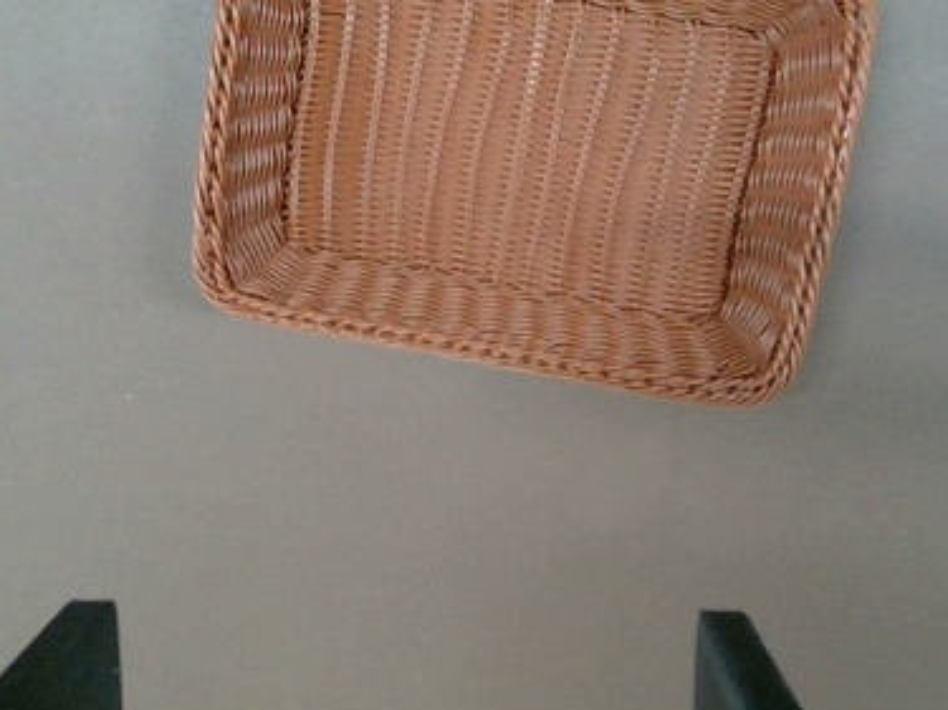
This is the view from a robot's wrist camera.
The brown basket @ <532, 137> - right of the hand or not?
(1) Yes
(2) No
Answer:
(1)
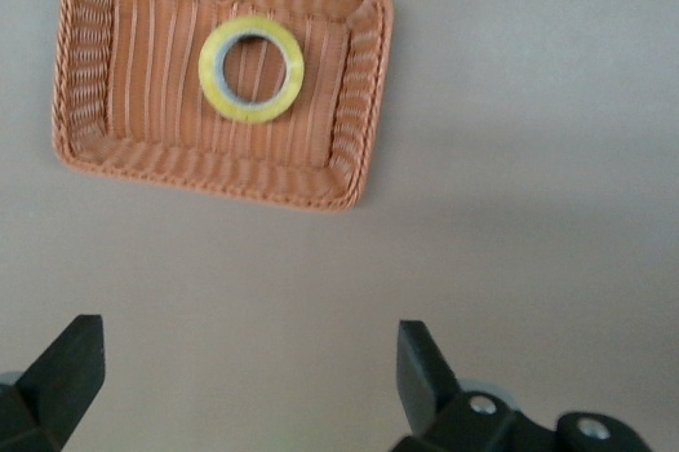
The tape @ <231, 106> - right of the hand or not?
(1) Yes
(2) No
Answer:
(2)
